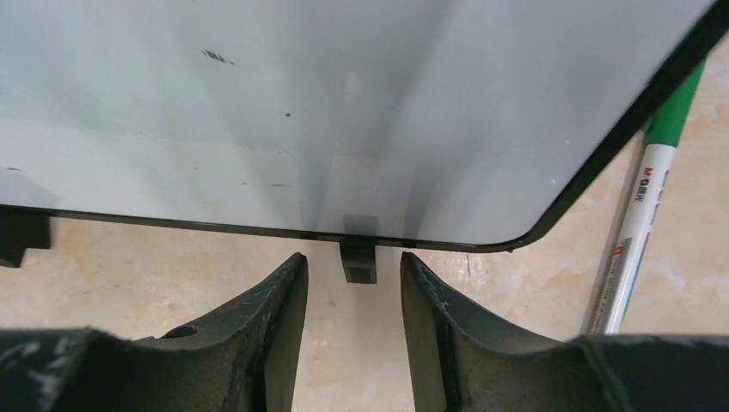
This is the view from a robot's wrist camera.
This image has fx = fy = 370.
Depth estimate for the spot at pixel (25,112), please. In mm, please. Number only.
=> 97
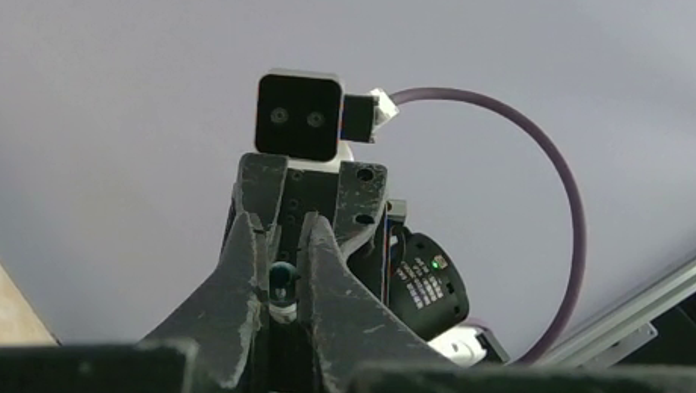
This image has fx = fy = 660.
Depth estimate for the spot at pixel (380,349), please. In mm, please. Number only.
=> 82
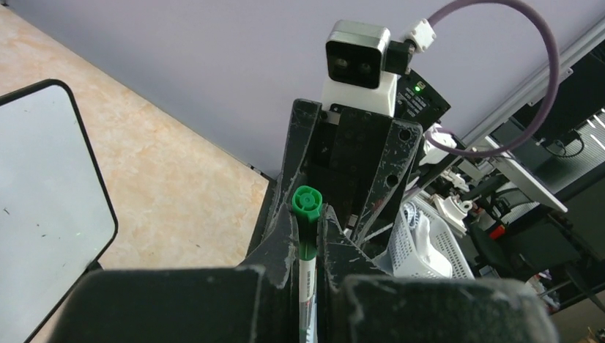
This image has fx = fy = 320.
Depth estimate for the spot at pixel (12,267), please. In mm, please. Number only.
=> 279
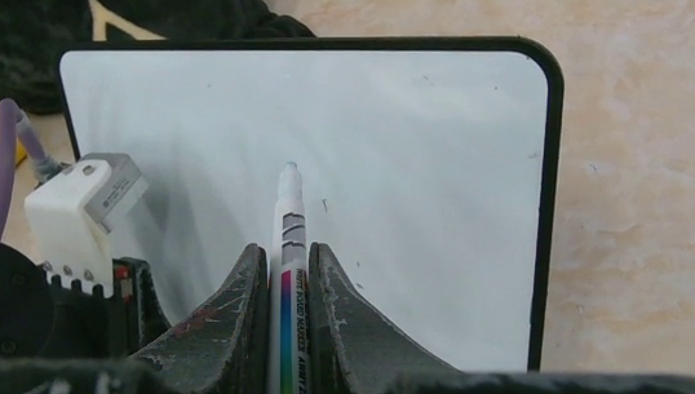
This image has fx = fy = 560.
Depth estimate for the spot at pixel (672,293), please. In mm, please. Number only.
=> 351
